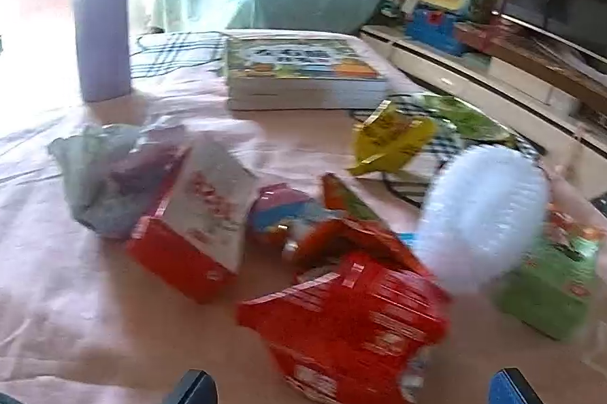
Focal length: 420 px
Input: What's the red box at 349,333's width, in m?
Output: 0.070
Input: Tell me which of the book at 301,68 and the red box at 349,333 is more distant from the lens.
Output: book
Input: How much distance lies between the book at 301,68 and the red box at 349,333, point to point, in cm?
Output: 32.8
